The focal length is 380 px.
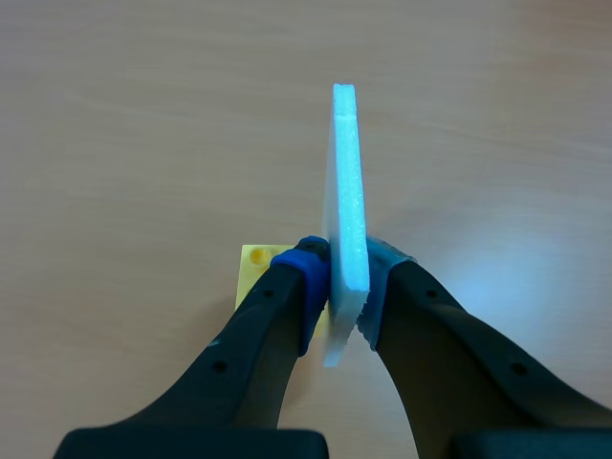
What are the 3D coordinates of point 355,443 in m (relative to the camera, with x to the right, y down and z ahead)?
(0.018, 0.080, 0.145)

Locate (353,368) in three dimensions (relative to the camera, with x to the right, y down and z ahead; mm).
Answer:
(19, 56, 159)

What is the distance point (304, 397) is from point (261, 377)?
7.2cm

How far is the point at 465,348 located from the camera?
0.086 metres

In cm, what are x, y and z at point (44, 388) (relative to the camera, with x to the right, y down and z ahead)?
(-10.5, 6.1, 14.8)

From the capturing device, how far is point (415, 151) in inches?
8.85

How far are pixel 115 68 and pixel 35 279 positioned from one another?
0.502 feet

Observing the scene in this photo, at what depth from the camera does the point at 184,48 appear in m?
0.263

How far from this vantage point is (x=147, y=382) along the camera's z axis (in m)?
0.151

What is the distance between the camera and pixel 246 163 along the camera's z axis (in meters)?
0.213

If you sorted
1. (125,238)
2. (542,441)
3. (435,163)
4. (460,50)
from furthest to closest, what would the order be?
(460,50) → (435,163) → (125,238) → (542,441)

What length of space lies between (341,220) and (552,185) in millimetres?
169

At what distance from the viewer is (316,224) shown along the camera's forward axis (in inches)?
7.67

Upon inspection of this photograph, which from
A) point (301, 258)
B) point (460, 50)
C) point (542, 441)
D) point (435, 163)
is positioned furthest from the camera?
point (460, 50)

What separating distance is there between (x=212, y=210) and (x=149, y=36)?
16.3 centimetres

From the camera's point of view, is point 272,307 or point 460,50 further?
point 460,50

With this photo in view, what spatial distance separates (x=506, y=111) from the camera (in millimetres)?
248

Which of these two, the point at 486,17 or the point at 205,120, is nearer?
the point at 205,120

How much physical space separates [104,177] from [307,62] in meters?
0.154

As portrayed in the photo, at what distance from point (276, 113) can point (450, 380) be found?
0.190 m

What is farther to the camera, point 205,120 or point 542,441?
point 205,120

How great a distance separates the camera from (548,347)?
16.9cm

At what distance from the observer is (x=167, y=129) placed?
0.730ft
